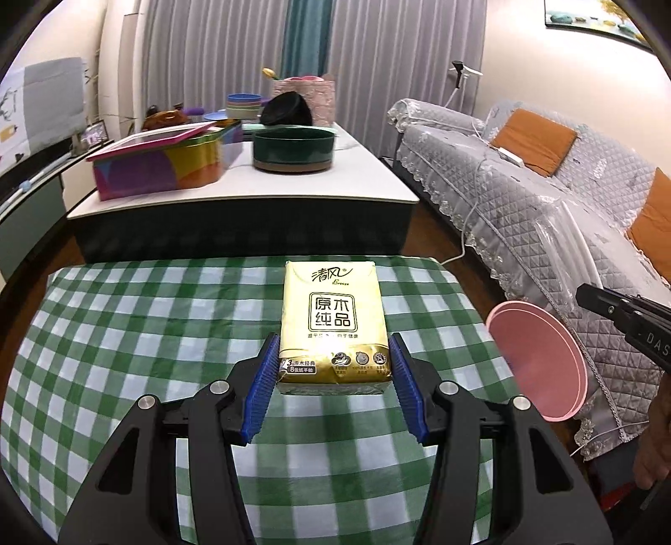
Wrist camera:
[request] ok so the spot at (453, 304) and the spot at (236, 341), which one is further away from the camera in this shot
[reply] The spot at (453, 304)
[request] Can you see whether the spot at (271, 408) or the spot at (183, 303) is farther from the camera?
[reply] The spot at (183, 303)
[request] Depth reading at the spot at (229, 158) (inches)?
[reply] 15.5 in
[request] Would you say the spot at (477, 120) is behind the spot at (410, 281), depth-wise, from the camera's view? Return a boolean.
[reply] True
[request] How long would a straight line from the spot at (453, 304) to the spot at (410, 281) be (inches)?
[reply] 2.8 in
